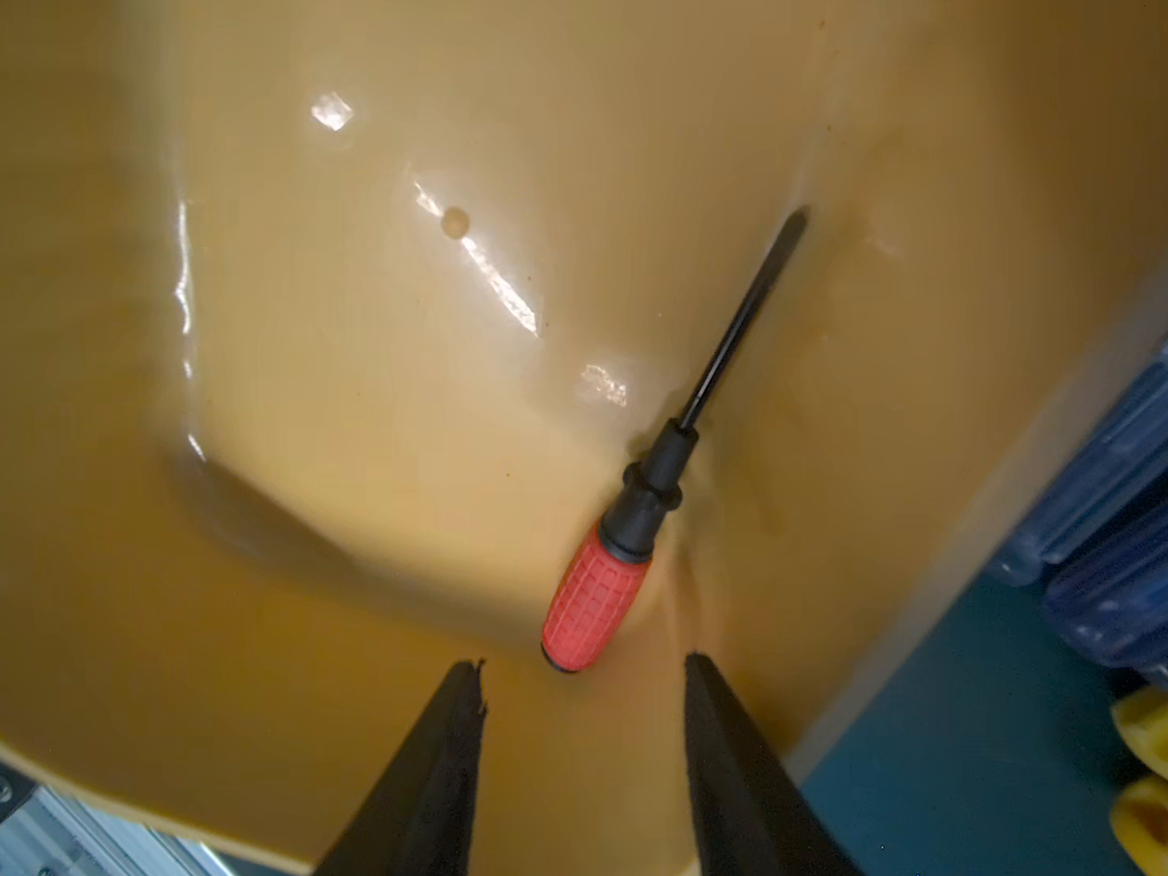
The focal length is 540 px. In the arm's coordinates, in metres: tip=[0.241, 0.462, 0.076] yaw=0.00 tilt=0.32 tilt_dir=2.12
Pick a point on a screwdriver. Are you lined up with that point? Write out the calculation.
Screwdriver: pixel (597, 600)
Spot straight below the gripper: (600, 588)
Error right in the picture ≈ -0.001 m
Error up in the picture ≈ -0.003 m
Picture right, in the arm's axes = (cos(yaw), sin(yaw)) = (cos(0.00), sin(0.00)) = (1.000, 0.000)
Picture up, in the arm's axes = (-sin(yaw), cos(yaw)) = (0.000, 1.000)
Move = error right * picture right + error up * picture up = -0.001 * (1.000, 0.000) + (-0.003) * (0.000, 1.000) = (-0.001, -0.003) m
Target = tip + move = (0.241, 0.462) + (-0.001, -0.003) = (0.240, 0.459) m
Distance to move = sqrt((-0.001)^2 + (-0.003)^2) = 0.003 m
Lined up (within 0.02 m)? 0.003 < 0.02, so yes
